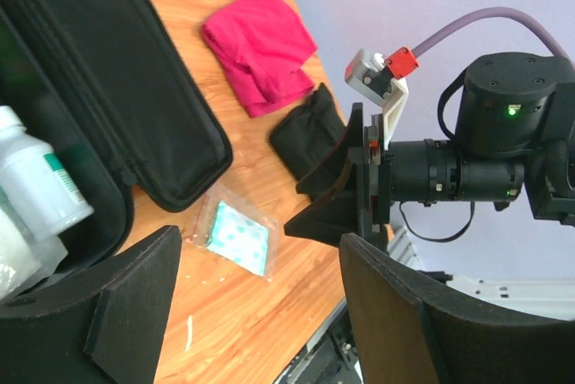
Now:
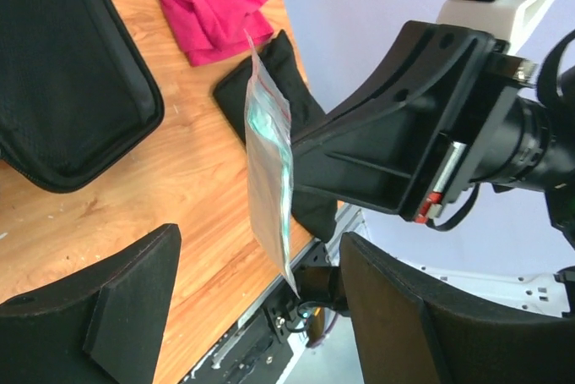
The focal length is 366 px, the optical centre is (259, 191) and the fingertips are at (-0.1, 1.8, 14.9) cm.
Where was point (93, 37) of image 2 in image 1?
[181, 98]
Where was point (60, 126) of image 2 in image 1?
[168, 162]
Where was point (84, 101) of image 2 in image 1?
[180, 145]
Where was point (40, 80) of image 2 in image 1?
[154, 129]
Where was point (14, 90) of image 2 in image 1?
[141, 135]
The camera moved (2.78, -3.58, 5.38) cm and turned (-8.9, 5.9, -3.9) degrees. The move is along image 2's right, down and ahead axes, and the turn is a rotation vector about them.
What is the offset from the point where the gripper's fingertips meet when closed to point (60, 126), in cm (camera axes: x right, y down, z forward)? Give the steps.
Match in image 1: (168, 162)
Lens distortion: small
Corrected for the turn = (168, 162) rotated by (8.9, -5.9, 3.9) degrees = (128, 94)
Parallax in x = 128 - 60 = 68 px
Pixels from centre = 128 - 259 = -131 px
Depth = (focal length × move right - pixels from centre × move ahead) / parallax = (366 × 2.78 - (-131) × 5.38) / 68 = (1017.48 - (-704.78)) / 68 = 1722.26 / 68 = 25.3 cm
Right of the camera = (x - centre x) × depth / focal length = (60 - 259) × 25.3 / 366 = -13.8 cm
Down from the camera = (y - centre y) × depth / focal length = (126 - 191) × 25.3 / 366 = -4.5 cm
From the fingertips = (right, down, depth) - fingertips = (-13.8, -4.5, 25.3) - (-0.1, 1.8, 14.9) = (-13.7, -6.3, 10.4) cm
Would closing now pinch that exact spot? no
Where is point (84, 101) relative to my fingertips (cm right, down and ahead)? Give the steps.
Match in image 1: (180, 145)
Lens distortion: small
Corrected for the turn = (180, 145) rotated by (8.9, -5.9, 3.9) degrees = (142, 76)
Parallax in x = 142 - 84 = 58 px
Pixels from centre = 142 - 259 = -117 px
Depth = (focal length × move right - pixels from centre × move ahead) / parallax = (366 × 2.78 - (-117) × 5.38) / 58 = (1017.48 - (-629.46)) / 58 = 1646.94 / 58 = 28.4 cm
Right of the camera = (x - centre x) × depth / focal length = (84 - 259) × 28.4 / 366 = -13.6 cm
Down from the camera = (y - centre y) × depth / focal length = (101 - 191) × 28.4 / 366 = -7.0 cm
From the fingertips = (right, down, depth) - fingertips = (-13.6, -7.0, 28.4) - (-0.1, 1.8, 14.9) = (-13.5, -8.8, 13.5) cm
Would closing now pinch that exact spot? no
